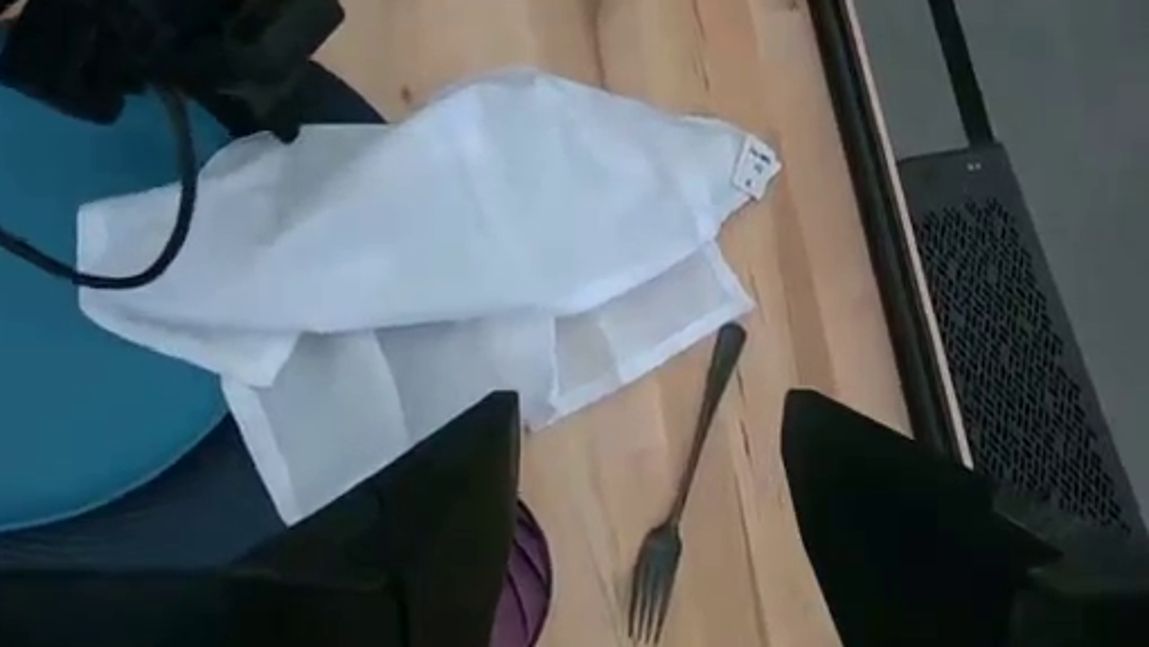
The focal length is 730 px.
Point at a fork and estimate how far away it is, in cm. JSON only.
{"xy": [679, 494], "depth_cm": 46.4}
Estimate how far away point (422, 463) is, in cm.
7.9
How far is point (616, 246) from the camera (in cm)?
46.1
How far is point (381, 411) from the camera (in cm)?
42.7
